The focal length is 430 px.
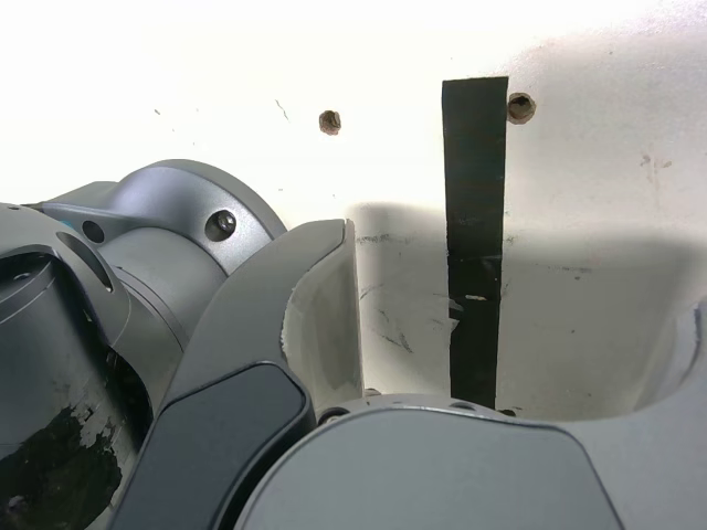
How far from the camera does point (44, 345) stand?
4.17 inches

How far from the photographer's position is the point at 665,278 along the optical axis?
0.14 metres

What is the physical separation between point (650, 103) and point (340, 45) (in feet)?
0.31

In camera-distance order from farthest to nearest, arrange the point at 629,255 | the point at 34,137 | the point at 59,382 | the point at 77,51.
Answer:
the point at 34,137
the point at 77,51
the point at 629,255
the point at 59,382

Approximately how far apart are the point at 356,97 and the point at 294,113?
0.03 m

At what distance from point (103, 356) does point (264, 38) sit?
0.12m

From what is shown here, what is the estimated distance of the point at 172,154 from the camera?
18.8 cm

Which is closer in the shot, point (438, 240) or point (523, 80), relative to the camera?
point (523, 80)

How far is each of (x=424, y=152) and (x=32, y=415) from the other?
137 millimetres

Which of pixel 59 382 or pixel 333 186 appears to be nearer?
pixel 59 382

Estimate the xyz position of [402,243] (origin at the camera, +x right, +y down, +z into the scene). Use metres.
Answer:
(0.021, -0.009, 0.171)

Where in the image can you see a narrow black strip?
[475,220]

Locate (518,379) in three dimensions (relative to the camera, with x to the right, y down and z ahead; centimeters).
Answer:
(7.2, 4.9, 18.5)

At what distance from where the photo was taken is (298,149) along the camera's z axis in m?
0.17

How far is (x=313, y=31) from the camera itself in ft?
0.47

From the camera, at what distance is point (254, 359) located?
0.246 ft

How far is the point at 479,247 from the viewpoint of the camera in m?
0.16

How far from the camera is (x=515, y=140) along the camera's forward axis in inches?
5.46
